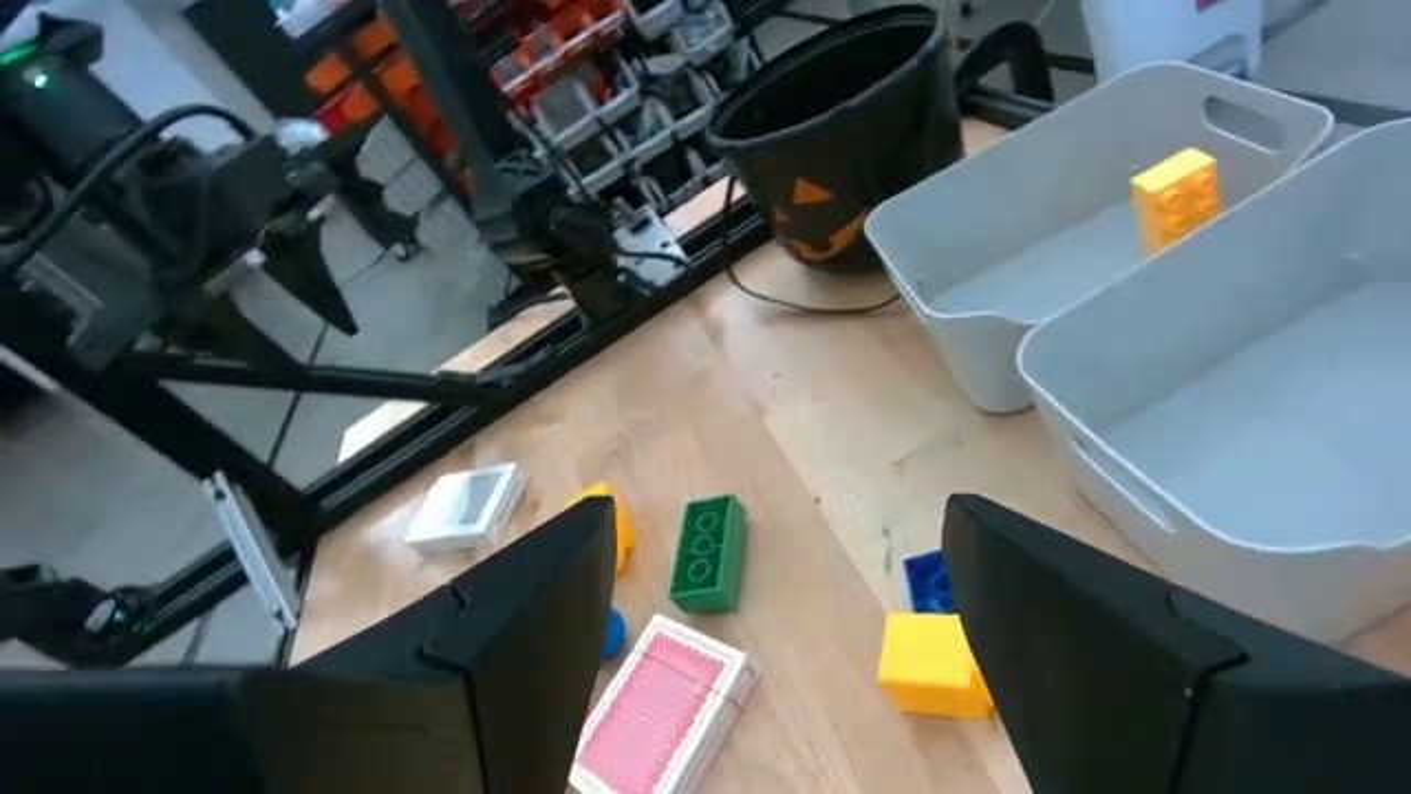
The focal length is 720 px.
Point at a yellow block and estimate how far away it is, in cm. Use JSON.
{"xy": [929, 671], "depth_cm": 27.9}
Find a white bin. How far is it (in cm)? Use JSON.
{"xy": [1006, 239], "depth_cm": 45.8}
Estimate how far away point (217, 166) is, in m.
0.38
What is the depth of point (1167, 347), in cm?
32.7
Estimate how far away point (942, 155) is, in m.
0.48
